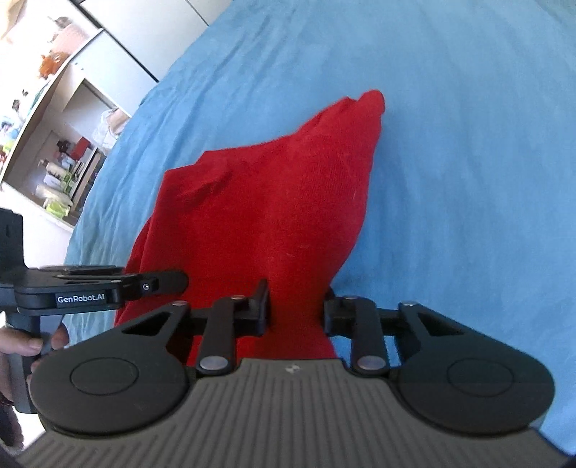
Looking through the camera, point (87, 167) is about 82.5 cm away.
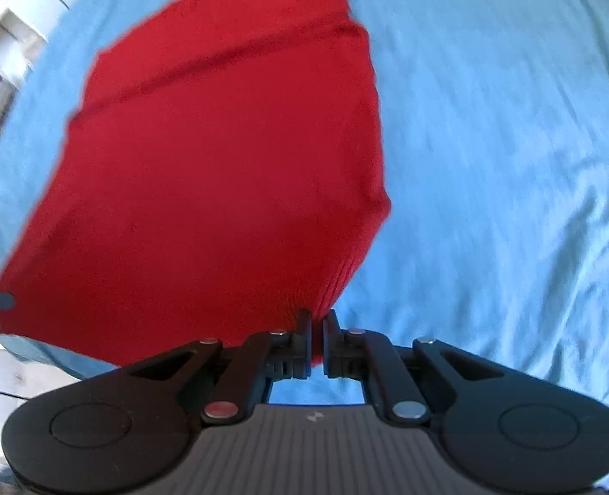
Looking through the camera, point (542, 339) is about 17.5 cm away.
